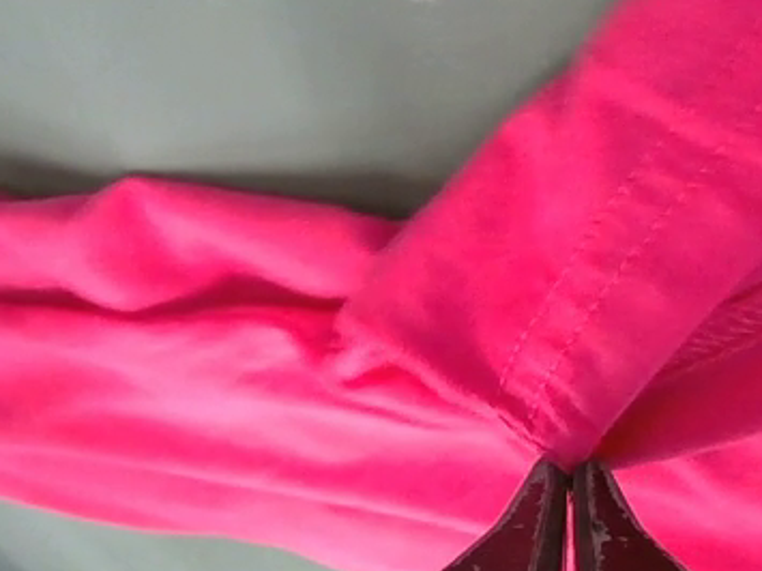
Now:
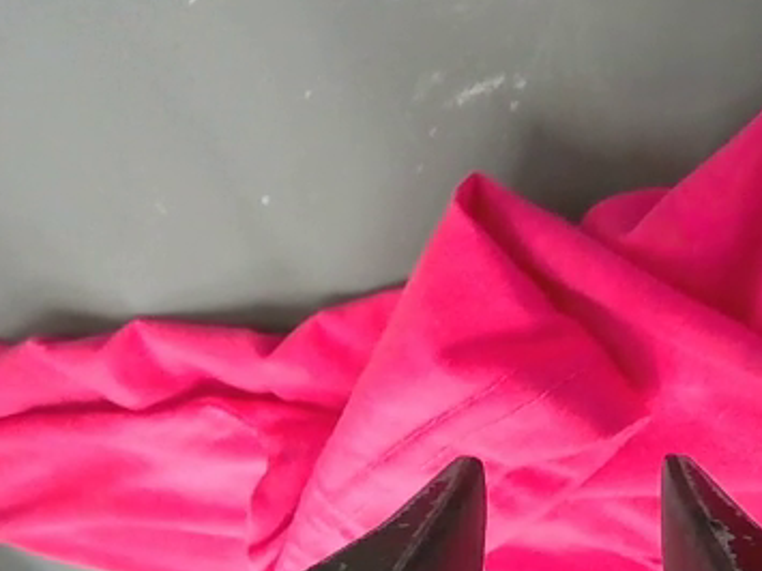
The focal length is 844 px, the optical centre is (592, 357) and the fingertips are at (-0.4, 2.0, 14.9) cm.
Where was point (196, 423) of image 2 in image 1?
[219, 346]
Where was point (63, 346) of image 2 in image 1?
[8, 208]
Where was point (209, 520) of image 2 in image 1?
[212, 463]
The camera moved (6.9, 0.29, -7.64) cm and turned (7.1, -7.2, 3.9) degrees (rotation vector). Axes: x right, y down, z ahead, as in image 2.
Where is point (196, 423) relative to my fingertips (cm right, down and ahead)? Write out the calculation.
Same point in image 1: (219, 346)
Lens distortion: small
Corrected for the turn = (219, 346) rotated by (-7.1, 7.2, -3.9) degrees = (341, 470)
Shift in x = 341 - 196 = 145 px
Pixels from centre = 341 - 592 = -251 px
Depth = (focal length * move right - pixels from centre * move ahead) / shift = (844 * 6.9 - (-251) * (-7.64)) / 145 = (5823.6 - 1917.64) / 145 = 3905.96 / 145 = 26.9 cm
Right of the camera = (x - centre x) * depth / focal length = (196 - 592) * 26.9 / 844 = -12.6 cm
Down from the camera = (y - centre y) * depth / focal length = (423 - 357) * 26.9 / 844 = 2.1 cm
From the fingertips = (right, down, depth) - fingertips = (-12.6, 2.1, 26.9) - (-0.4, 2.0, 14.9) = (-12.2, 0.1, 12.0) cm
Would the fingertips close on that exact spot? no
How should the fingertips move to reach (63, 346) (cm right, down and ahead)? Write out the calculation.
Same point in image 1: (8, 208)
Lens distortion: small
Corrected for the turn = (8, 208) rotated by (-7.1, 7.2, -3.9) degrees = (154, 354)
Shift in x = 154 - 63 = 91 px
Pixels from centre = 154 - 592 = -438 px
Depth = (focal length * move right - pixels from centre * move ahead) / shift = (844 * 6.9 - (-438) * (-7.64)) / 91 = (5823.6 - 3346.32) / 91 = 2477.28 / 91 = 27.2 cm
Right of the camera ~ -17.3 cm
Down from the camera ~ -0.3 cm
From the fingertips = (right, down, depth) - fingertips = (-17.3, -0.3, 27.2) - (-0.4, 2.0, 14.9) = (-16.9, -2.3, 12.3) cm
Would the fingertips close on that exact spot? no
